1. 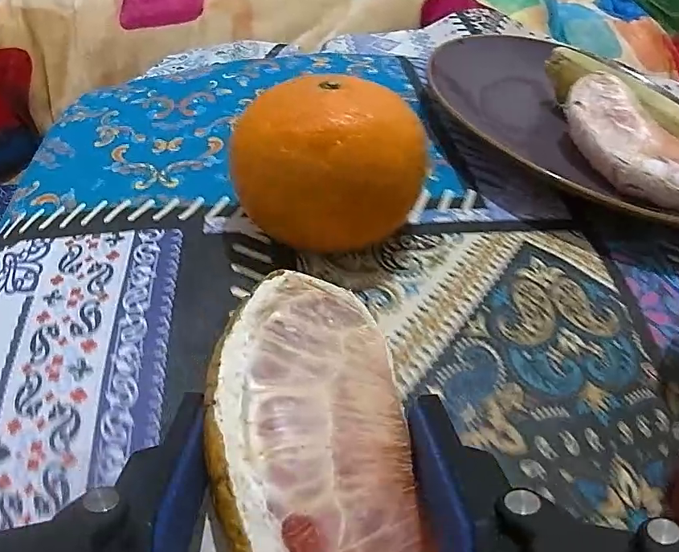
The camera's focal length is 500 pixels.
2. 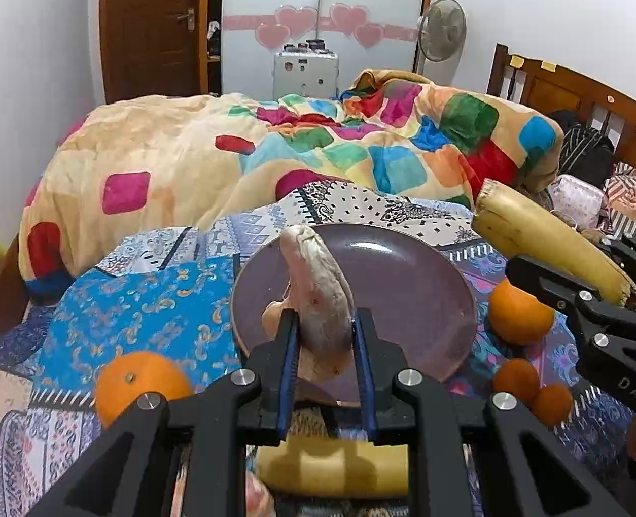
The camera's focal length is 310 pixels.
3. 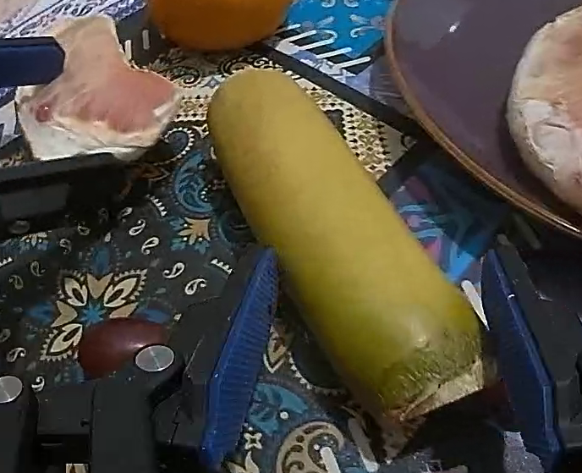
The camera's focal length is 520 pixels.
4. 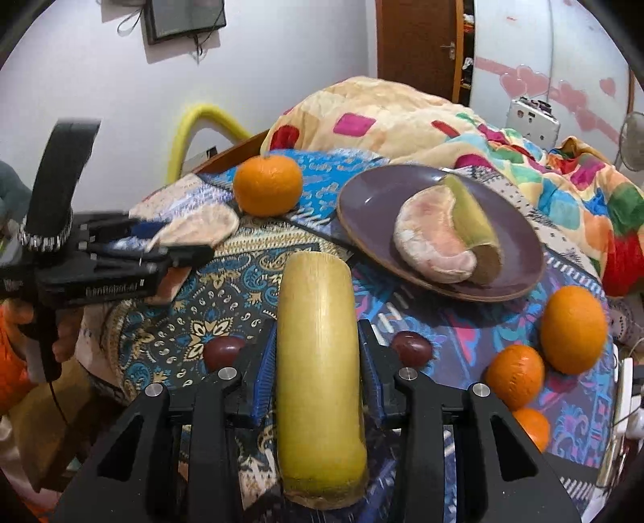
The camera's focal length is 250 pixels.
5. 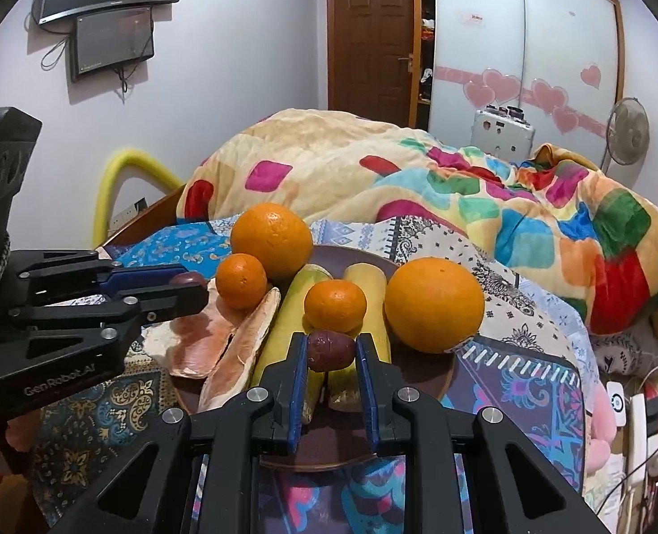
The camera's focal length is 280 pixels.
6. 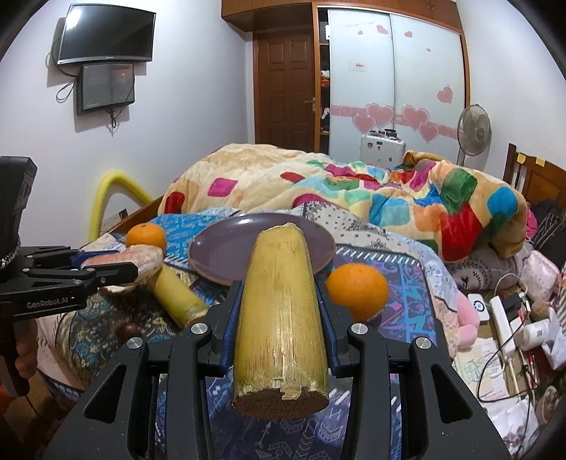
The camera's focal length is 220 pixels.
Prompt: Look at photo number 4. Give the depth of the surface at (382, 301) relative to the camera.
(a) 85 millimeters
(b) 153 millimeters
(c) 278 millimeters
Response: (b)

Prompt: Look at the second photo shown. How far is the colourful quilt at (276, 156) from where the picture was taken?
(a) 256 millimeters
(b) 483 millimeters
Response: (b)

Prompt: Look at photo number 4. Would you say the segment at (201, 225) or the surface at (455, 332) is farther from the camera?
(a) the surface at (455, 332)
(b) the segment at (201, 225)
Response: (b)

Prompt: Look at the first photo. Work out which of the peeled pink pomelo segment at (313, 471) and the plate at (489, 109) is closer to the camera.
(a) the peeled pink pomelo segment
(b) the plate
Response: (a)

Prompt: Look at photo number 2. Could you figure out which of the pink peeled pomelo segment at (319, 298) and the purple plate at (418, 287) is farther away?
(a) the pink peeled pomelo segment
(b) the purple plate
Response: (b)

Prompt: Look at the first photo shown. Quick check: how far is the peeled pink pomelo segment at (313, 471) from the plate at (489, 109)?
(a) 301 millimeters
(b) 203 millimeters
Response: (b)

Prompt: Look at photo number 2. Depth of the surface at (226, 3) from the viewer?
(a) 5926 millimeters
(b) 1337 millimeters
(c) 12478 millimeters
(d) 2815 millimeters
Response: (b)

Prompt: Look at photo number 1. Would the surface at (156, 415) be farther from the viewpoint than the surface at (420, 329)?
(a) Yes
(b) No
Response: (b)

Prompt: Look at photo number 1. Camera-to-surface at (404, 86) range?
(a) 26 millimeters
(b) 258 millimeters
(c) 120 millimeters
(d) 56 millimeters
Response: (b)

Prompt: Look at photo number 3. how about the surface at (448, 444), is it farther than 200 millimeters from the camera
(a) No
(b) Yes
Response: (a)

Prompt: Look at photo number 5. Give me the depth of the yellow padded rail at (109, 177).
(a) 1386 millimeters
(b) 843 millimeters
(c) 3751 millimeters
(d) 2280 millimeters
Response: (b)

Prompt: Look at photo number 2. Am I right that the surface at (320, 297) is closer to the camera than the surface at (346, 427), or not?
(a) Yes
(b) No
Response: (a)

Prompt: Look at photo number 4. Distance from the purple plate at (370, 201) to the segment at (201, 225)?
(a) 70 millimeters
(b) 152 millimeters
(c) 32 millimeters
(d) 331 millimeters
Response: (b)

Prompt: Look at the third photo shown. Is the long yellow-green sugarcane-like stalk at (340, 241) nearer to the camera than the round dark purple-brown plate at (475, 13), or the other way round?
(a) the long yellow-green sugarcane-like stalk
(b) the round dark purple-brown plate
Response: (a)

